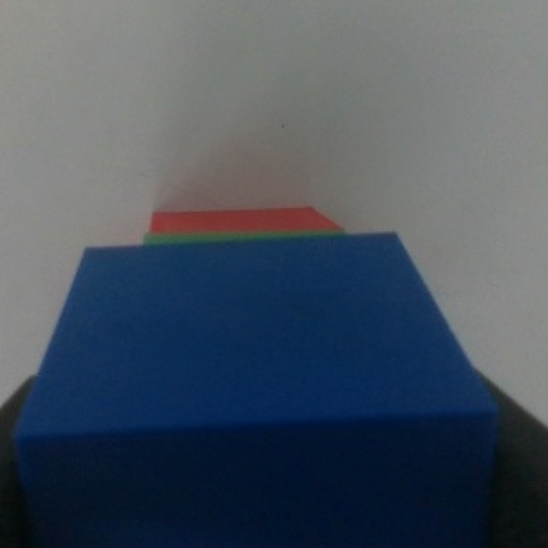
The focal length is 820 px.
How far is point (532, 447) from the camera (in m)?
0.09
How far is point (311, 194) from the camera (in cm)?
25.1
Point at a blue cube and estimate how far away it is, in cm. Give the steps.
Pixel: (261, 409)
Edges: (31, 392), (487, 392)
Span in pixels = 487 - 31 = 456 px
True span ≈ 5.7 cm
Depth = focal length * true span / span in pixels = 820 * 5.7 / 456 = 10.2 cm
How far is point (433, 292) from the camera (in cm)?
25.7
